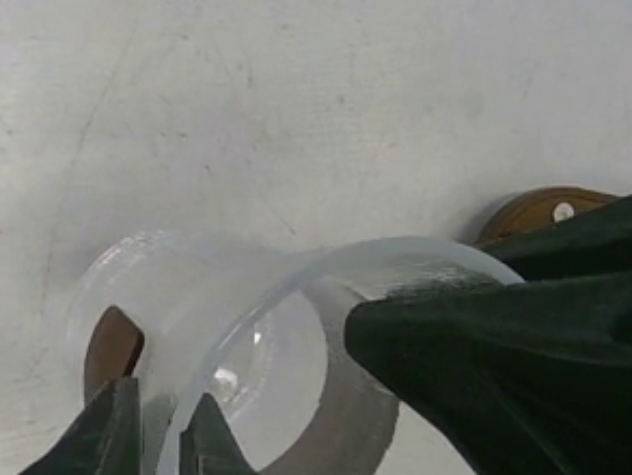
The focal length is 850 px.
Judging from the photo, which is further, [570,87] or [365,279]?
[570,87]

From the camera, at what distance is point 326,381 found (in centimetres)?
19.9

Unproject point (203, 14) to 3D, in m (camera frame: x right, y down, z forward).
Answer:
(-0.047, -0.091, 0.354)

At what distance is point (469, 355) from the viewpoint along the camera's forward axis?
148mm

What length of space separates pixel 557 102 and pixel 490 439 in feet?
1.03

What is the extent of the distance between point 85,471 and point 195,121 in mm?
268

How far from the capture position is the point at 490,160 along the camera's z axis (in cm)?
42.3

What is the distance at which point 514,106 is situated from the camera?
428 millimetres

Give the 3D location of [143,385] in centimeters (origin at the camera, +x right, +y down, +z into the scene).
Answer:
(-3.1, 2.7, 14.9)

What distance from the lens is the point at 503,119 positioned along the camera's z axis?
0.42 metres

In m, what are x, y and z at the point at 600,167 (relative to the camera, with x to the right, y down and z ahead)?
(0.141, -0.034, 0.454)

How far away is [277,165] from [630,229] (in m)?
0.25

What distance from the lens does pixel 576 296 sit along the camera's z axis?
0.13m

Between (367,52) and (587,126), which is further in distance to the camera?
(587,126)

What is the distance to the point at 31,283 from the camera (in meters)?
0.32

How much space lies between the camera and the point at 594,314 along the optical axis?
0.391 feet

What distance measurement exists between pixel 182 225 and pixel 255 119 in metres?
0.06

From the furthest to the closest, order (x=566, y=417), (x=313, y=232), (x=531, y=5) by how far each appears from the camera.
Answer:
(x=531, y=5), (x=313, y=232), (x=566, y=417)

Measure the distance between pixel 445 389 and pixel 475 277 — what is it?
22mm

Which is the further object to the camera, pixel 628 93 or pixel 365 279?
pixel 628 93

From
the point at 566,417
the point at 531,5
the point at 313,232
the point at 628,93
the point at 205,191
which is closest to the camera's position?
the point at 566,417

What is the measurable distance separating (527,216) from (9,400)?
24.0 centimetres

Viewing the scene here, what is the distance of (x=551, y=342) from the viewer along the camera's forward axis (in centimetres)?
12.3
